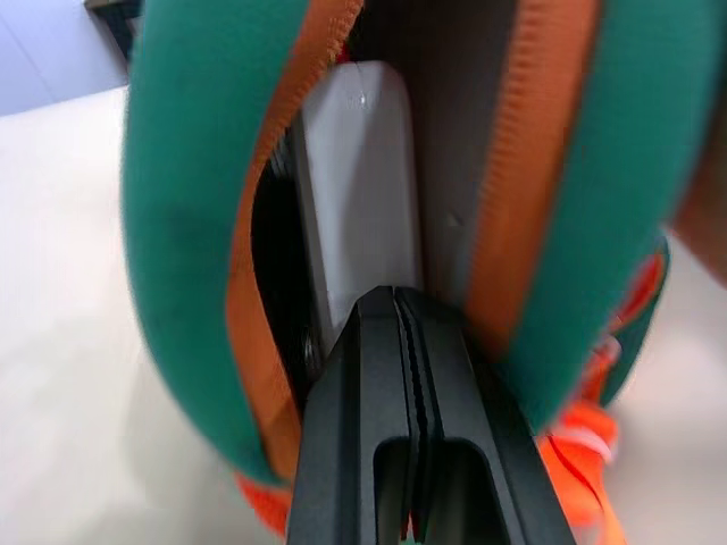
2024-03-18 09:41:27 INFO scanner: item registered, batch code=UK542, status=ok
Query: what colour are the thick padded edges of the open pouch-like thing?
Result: green
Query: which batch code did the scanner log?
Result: UK542
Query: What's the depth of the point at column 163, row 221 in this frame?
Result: The point at column 163, row 221 sits about 65 mm away.
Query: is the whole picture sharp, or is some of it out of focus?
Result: some of it is blurry
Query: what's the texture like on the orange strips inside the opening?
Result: ribbed, like woven fabric
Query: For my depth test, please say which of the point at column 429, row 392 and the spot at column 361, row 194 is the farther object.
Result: The spot at column 361, row 194 lies farther out.
